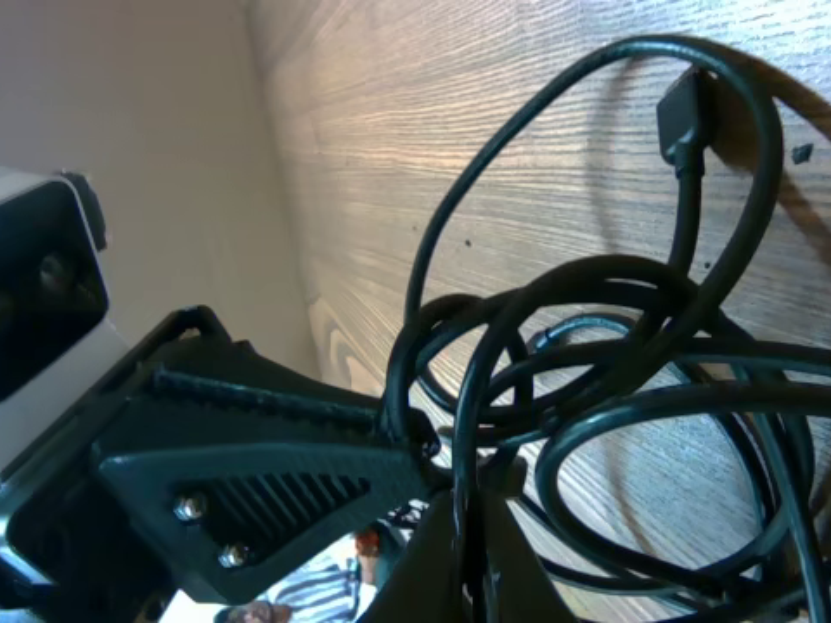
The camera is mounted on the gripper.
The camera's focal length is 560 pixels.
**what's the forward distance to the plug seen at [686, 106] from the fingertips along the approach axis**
Approximately 3.2 inches.

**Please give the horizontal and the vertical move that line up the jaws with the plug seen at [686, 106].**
Right: 2.2 inches; up: 2.3 inches.

